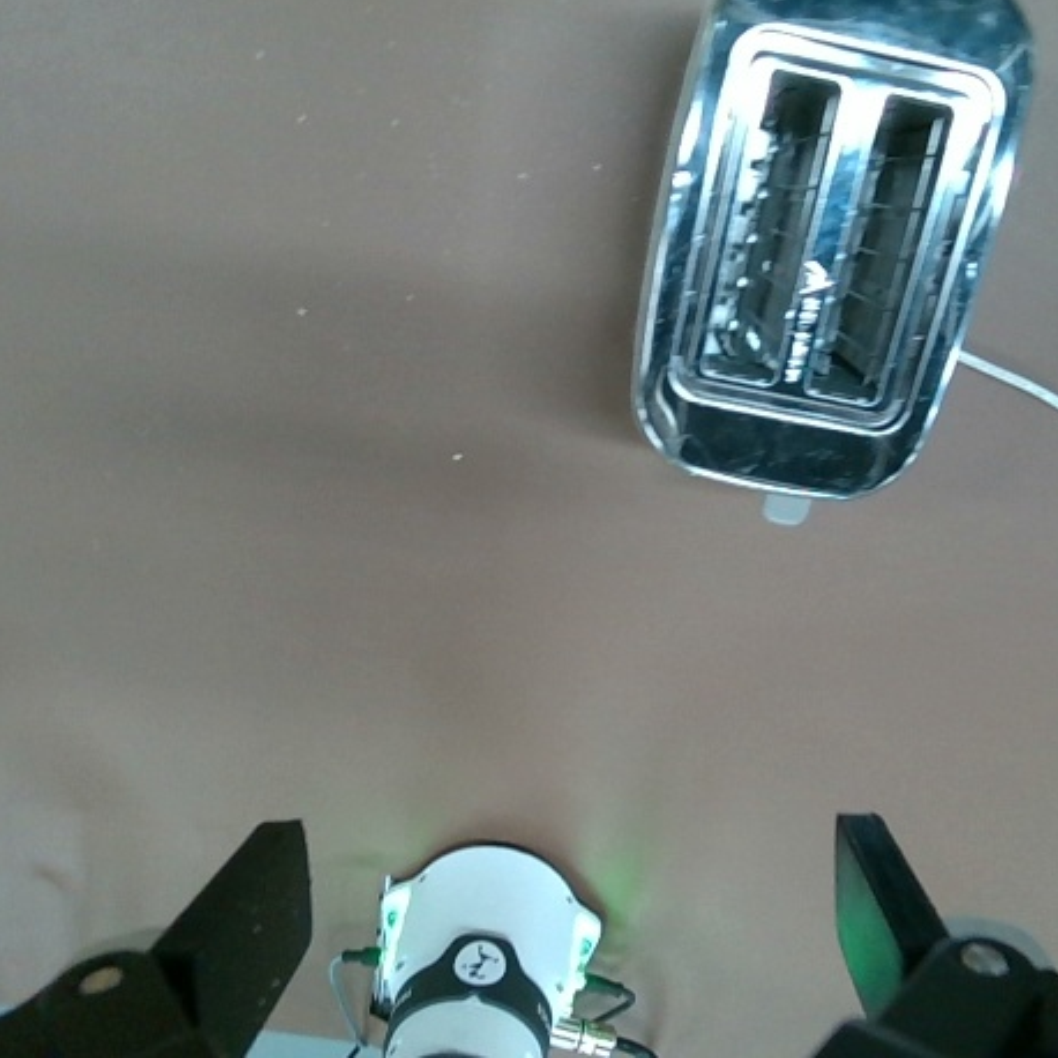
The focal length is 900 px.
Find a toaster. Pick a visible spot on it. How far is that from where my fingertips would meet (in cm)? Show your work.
Where the fingertips would meet: pixel (572, 832), depth ≈ 16.4 cm
Toaster: pixel (837, 229), depth ≈ 40.8 cm
Ahead = object depth - fingertip depth = 40.8 - 16.4 = 24.4 cm
Right of the fingertips ≈ 10.5 cm
Down from the fingertips ≈ -18.7 cm
Straight-line distance = sqrt(ahead^2 + right^2 + down^2) = sqrt(24.4^2 + 10.5^2 + (-18.7)^2) = 32.5 cm
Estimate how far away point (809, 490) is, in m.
0.450
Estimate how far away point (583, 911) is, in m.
0.766
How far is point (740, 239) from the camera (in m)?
0.418
